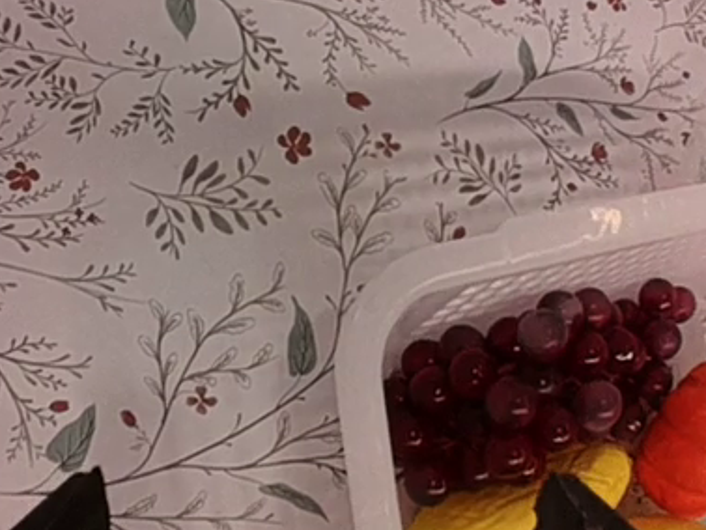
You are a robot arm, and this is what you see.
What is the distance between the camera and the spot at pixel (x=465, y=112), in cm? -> Its depth is about 31.9 cm.
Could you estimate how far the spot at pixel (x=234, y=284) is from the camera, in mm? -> It's roughly 278 mm from the lens.
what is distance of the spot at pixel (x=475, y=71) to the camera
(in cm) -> Its depth is about 32.3 cm.
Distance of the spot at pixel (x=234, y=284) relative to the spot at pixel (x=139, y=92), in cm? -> roughly 9.9 cm
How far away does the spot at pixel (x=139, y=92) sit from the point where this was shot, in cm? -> It's about 27.5 cm away.
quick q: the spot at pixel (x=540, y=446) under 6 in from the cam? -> No.
